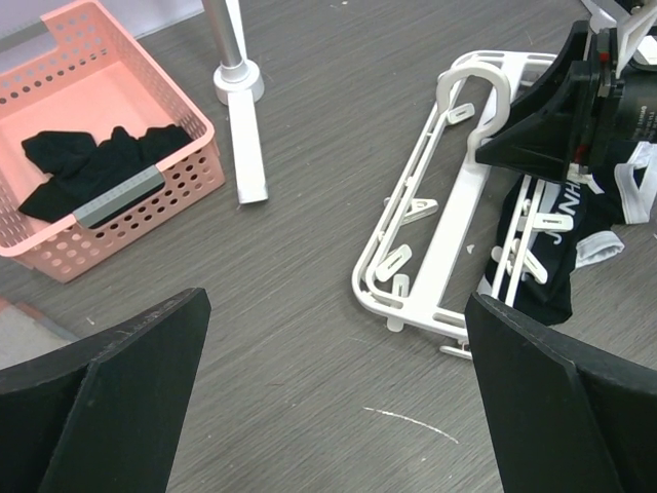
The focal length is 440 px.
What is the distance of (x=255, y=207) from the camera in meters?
0.468

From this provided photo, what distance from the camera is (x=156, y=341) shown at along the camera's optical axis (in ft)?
0.357

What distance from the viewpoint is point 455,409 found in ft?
1.180

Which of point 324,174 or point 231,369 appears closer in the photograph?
point 231,369

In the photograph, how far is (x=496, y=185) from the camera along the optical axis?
463 mm

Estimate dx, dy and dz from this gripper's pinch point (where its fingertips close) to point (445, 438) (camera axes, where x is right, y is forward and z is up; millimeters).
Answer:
(91, 201, -135)

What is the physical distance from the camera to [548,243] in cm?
41.1

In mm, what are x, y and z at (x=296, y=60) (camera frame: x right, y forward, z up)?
(-41, 575, 241)

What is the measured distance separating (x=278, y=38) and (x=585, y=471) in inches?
24.50

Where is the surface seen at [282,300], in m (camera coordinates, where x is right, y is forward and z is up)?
(-0.042, 0.416, -0.050)

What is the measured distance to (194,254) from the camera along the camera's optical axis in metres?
0.445

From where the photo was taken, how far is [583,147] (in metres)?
0.339

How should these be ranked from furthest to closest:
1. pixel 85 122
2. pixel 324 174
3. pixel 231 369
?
pixel 85 122
pixel 324 174
pixel 231 369

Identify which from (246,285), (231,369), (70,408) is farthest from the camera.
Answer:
(246,285)

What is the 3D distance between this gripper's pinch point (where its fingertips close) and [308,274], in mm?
278

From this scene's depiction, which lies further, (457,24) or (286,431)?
(457,24)

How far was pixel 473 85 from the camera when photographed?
53.5 centimetres

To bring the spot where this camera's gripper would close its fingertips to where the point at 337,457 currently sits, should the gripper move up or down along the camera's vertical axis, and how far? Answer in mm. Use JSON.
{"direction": "down", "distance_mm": 148}

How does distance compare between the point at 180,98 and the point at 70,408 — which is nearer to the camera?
the point at 70,408

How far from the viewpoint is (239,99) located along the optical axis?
0.516 m

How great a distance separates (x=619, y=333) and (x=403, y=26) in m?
0.458

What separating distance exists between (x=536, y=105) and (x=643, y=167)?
177 mm

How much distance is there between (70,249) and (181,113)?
6.98 inches

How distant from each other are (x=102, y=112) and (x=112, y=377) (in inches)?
21.49

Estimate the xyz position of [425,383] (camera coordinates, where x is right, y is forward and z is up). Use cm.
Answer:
(8.2, 37.1, -11.6)

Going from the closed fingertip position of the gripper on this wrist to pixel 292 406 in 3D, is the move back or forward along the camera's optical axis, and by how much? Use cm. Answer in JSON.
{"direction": "forward", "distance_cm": 22.1}

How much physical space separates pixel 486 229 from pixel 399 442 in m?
0.219
